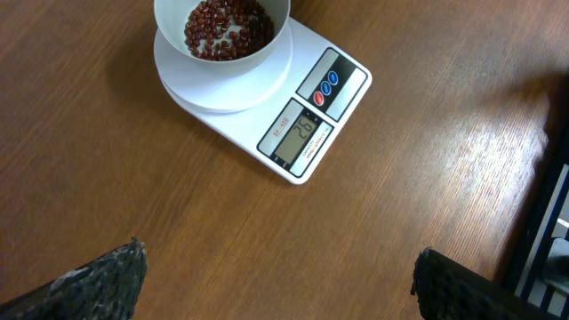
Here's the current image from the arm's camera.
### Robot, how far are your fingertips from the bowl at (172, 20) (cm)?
Roughly 26.3 centimetres

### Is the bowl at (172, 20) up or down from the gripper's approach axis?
Up

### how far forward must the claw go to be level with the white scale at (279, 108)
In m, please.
Roughly 0.225 metres

